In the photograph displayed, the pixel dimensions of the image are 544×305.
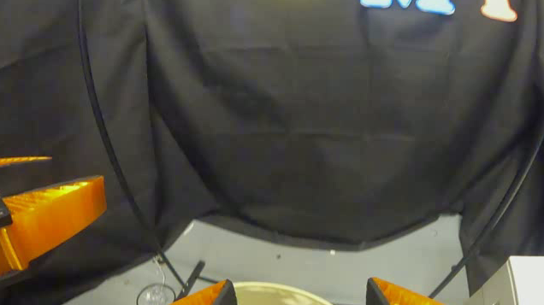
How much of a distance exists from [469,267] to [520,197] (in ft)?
1.458

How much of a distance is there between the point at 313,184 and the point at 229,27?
76.5 cm

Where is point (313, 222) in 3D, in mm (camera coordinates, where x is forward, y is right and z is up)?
(1184, 183, -358)

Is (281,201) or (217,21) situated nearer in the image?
(217,21)

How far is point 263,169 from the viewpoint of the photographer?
1.117m

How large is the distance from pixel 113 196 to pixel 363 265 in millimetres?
1062

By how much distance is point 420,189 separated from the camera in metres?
1.044

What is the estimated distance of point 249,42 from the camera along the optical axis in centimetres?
90.7

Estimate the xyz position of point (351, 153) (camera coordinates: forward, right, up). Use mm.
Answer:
(1000, 297, -3)

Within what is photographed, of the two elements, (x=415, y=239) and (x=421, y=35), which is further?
(x=415, y=239)

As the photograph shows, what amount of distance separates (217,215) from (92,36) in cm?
109.1

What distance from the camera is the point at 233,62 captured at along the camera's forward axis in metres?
0.950

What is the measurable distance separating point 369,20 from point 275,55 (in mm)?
357

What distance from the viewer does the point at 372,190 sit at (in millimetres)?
1055

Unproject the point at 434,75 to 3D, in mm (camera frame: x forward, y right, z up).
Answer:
(808, 566, 317)

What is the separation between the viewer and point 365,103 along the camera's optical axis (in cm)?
90.9

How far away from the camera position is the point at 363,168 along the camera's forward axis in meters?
1.017

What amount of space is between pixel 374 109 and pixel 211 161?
0.698 meters

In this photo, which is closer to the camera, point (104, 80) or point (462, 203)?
point (104, 80)

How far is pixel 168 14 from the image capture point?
2.938 feet

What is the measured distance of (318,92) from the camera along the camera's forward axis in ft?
3.052
